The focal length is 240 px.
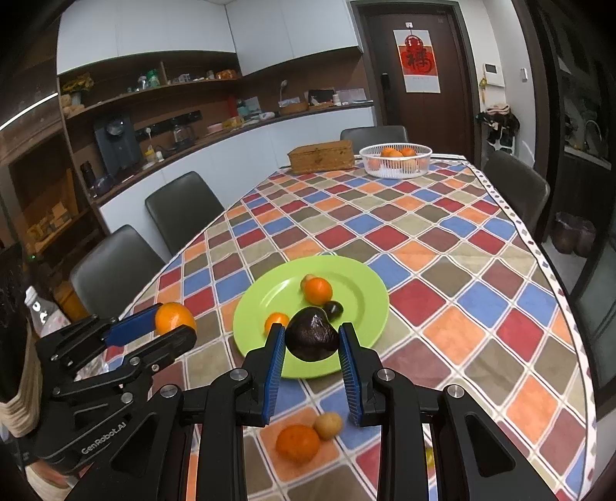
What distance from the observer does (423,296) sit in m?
0.31

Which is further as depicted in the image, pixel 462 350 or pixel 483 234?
pixel 483 234

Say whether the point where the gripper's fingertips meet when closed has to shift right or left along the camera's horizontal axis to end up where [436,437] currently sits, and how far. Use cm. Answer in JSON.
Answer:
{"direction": "right", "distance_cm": 3.9}

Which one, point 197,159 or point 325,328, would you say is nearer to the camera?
point 325,328

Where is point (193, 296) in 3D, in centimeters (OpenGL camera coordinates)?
(-23.4, -6.1, -42.6)

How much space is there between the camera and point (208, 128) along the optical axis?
1.50 metres

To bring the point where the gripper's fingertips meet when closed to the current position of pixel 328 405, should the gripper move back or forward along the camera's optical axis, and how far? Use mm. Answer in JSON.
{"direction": "forward", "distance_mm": 94}

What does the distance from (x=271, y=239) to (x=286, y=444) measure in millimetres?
433

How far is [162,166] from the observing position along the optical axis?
0.95 metres

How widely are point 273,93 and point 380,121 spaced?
1042 mm

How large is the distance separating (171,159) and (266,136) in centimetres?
100.2

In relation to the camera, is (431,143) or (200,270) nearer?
(200,270)

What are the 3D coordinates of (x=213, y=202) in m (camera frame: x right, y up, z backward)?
(-0.521, 0.333, -1.160)

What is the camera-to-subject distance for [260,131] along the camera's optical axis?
5.565ft

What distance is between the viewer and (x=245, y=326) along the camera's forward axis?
31.9 centimetres

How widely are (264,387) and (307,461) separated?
6.79 inches

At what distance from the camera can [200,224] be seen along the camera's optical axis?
1082 mm

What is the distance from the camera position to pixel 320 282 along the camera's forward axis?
32.2cm

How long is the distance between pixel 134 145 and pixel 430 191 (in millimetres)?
1584

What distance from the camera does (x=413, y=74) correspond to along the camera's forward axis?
57.91 inches

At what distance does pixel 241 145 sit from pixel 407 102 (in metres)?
1.54

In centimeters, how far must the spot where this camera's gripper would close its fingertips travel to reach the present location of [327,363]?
14.0

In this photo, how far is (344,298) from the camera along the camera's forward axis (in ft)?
1.10

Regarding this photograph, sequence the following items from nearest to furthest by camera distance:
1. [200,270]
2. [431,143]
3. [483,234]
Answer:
1. [483,234]
2. [200,270]
3. [431,143]

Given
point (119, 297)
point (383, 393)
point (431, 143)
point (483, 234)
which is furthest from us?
point (431, 143)

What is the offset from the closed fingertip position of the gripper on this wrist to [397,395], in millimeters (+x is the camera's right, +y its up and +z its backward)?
(26, -4, 67)

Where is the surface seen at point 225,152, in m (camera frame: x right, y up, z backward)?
(-0.565, 0.746, -1.363)
